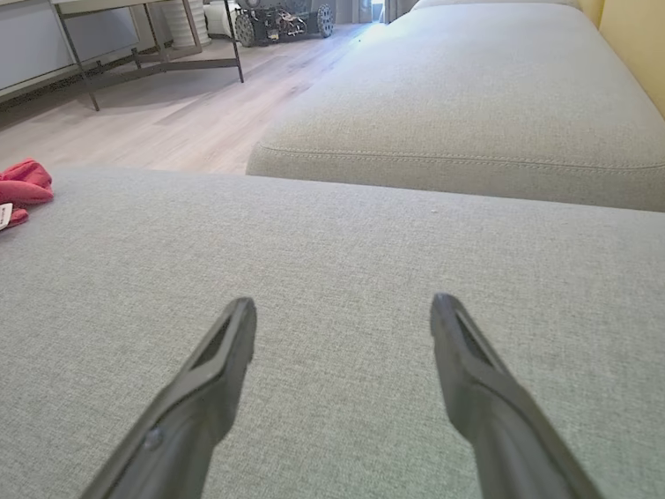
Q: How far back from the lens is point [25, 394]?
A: about 8.5 inches
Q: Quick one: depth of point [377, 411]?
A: about 7.3 inches
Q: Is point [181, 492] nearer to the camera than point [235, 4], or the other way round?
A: point [181, 492]
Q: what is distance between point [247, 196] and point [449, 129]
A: about 11.3 inches
